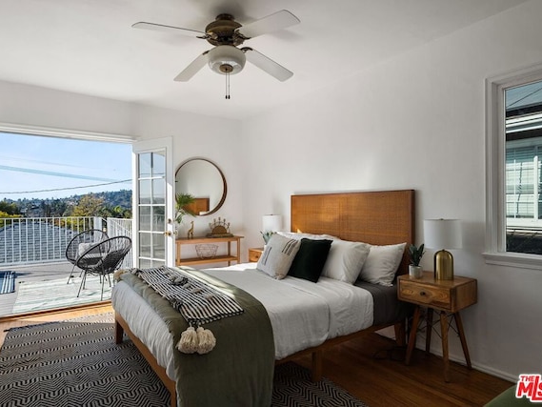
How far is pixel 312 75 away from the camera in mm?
3604

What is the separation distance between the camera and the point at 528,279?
2.41 metres

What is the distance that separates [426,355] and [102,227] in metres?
6.21

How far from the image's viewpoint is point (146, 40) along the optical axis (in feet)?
8.98

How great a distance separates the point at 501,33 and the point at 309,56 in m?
1.43

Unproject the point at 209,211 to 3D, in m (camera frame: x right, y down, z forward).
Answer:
(-0.93, 0.11, 5.17)

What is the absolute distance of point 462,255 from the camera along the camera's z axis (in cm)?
274

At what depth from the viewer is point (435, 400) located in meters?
2.23

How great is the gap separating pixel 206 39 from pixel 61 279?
497 cm

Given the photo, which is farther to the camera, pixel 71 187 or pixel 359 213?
pixel 71 187

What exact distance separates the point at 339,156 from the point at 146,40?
2.15 m

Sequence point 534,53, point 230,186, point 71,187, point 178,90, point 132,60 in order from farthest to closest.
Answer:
point 71,187 > point 230,186 > point 178,90 > point 132,60 > point 534,53

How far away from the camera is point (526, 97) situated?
8.30ft

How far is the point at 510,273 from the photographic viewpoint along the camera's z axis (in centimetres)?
249

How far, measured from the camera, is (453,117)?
2793 mm

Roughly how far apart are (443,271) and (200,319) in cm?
181

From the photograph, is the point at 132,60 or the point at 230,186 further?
the point at 230,186

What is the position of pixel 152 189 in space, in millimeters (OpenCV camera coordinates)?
(-1542, -187, 4476)

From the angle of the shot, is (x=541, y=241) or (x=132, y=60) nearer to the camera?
(x=541, y=241)

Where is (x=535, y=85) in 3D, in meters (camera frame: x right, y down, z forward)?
(1.83, -0.82, 2.49)

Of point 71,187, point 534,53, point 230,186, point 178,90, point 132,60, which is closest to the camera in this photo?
point 534,53

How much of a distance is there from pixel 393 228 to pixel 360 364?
1183 millimetres

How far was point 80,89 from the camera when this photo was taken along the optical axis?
387 centimetres
